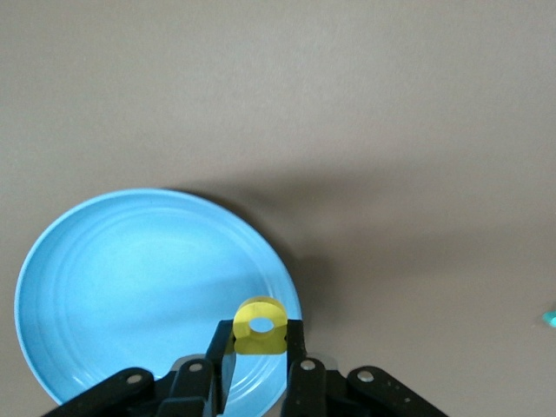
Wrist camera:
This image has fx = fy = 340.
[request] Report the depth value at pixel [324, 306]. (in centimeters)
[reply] Approx. 25.3 centimeters
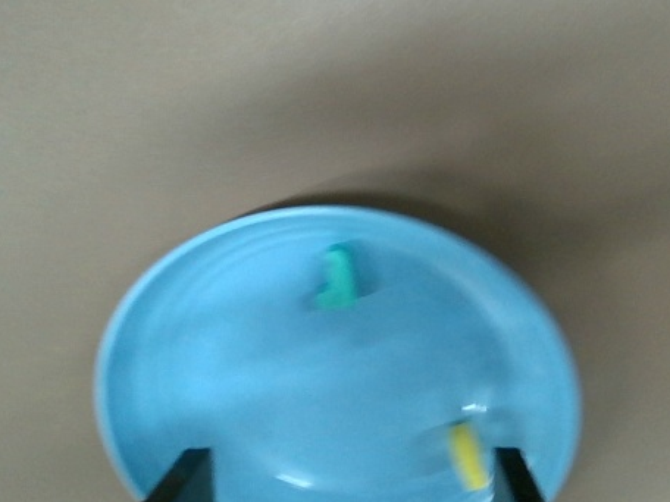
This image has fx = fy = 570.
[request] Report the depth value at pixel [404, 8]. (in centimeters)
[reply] Approx. 19.2 centimeters
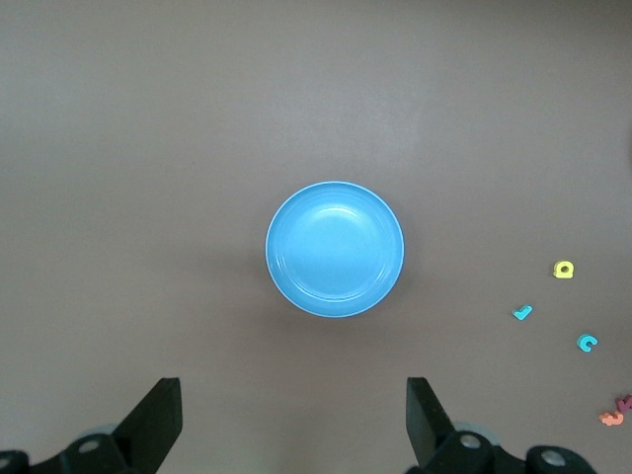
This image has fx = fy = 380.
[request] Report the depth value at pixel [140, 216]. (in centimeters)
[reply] Approx. 57.8 centimeters
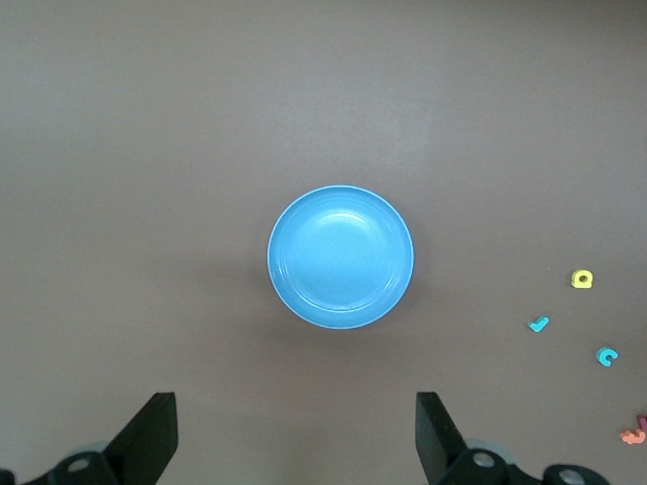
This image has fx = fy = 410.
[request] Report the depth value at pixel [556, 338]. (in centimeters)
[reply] Approx. 57.3 centimeters
